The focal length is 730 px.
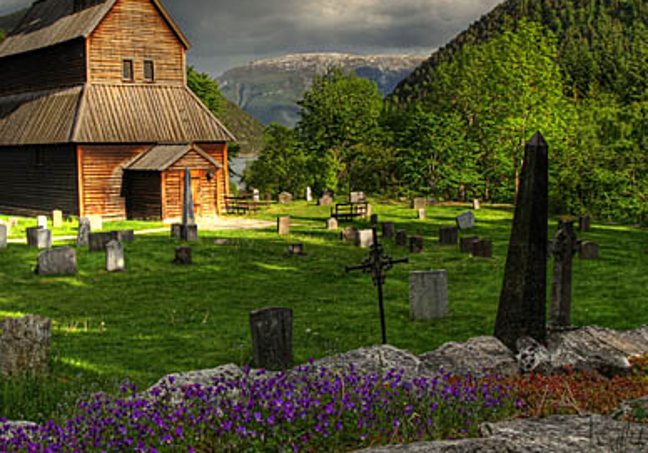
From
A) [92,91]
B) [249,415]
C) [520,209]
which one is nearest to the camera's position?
[249,415]

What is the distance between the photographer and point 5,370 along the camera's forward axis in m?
9.01

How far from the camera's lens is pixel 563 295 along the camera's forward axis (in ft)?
35.8

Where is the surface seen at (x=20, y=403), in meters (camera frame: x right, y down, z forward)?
(-2.88, 1.67, 6.96)

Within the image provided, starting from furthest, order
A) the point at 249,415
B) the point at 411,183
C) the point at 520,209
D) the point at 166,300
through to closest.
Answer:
the point at 411,183 → the point at 166,300 → the point at 520,209 → the point at 249,415

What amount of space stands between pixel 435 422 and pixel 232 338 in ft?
20.8

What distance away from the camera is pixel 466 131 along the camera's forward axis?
37.7 metres

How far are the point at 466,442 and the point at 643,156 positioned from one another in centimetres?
2752

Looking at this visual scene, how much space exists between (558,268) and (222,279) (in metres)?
8.64

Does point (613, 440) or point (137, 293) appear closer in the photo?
point (613, 440)

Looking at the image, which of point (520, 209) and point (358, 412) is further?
point (520, 209)

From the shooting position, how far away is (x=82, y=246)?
71.5ft

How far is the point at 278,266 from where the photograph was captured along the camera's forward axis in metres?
19.3

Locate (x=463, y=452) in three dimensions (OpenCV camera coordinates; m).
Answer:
(0.72, 1.18, 4.08)

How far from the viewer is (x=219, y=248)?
22.2m

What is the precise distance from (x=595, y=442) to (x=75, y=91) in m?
32.4

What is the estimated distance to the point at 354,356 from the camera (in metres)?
8.00

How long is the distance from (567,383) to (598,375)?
122cm

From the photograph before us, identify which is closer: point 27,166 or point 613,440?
point 613,440

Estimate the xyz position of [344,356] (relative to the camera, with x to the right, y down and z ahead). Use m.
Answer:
(0.21, 1.37, 8.04)

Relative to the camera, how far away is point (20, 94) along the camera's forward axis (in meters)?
36.9

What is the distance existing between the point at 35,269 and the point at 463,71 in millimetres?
26409

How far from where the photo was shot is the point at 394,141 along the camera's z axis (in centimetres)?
4282
